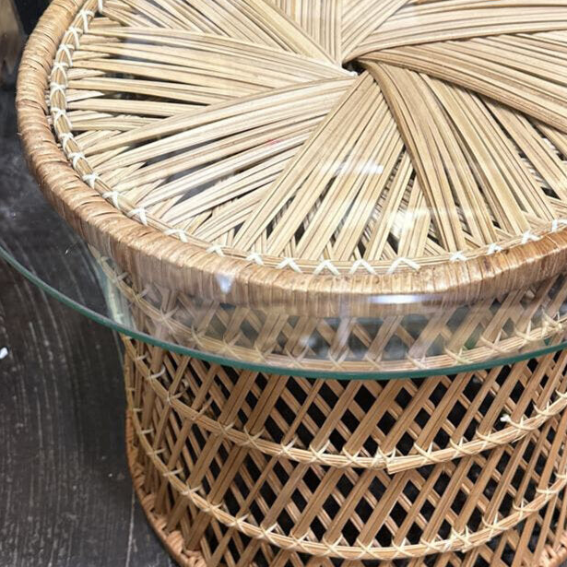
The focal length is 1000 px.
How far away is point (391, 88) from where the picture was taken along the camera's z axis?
78 cm

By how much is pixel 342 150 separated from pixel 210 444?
32cm

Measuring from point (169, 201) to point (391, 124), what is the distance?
18 cm

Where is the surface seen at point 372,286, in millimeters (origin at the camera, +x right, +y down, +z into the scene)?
(58, 2, 647)

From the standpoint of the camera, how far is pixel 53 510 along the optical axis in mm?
1112

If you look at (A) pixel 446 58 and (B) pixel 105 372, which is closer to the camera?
(A) pixel 446 58

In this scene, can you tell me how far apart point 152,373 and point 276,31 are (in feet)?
1.08

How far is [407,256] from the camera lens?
0.67 meters

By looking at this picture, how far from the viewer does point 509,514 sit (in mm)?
942

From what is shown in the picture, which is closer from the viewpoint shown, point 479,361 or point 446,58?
point 479,361

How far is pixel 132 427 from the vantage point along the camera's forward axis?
1.10 metres

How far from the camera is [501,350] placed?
2.19 feet

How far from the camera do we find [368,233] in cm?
69

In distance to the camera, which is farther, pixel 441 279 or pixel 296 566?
pixel 296 566

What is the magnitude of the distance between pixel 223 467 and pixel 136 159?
32cm

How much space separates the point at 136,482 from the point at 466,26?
1.94ft

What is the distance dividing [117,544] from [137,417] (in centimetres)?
14

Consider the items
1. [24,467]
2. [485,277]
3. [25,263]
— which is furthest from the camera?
[24,467]

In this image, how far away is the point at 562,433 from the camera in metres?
0.92

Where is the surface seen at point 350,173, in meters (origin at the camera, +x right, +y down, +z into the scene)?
(0.05, -0.08, 0.72)

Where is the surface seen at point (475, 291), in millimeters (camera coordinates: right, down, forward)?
(126, 5, 649)

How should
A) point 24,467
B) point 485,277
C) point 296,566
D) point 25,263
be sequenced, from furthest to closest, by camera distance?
1. point 24,467
2. point 296,566
3. point 25,263
4. point 485,277

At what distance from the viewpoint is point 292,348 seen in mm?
676
